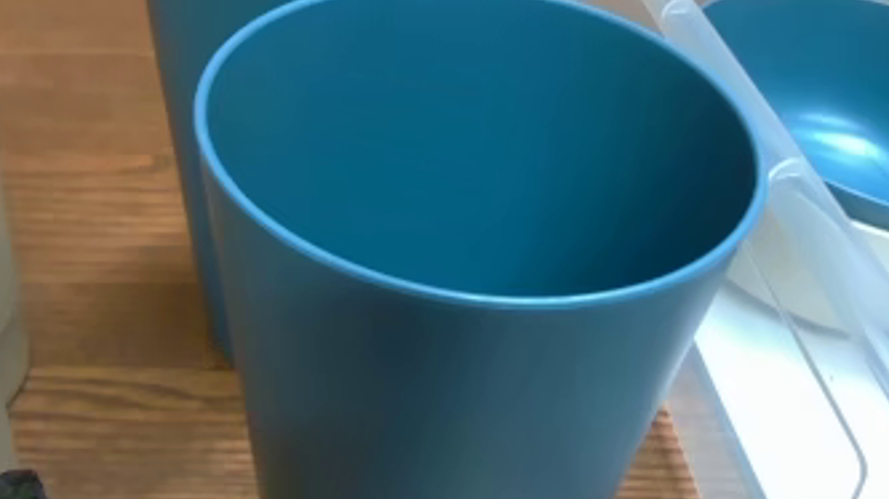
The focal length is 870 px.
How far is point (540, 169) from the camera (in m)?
0.196
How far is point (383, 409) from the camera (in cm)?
12.7
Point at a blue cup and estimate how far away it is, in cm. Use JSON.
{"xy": [484, 166], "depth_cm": 19.9}
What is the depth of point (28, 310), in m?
0.307
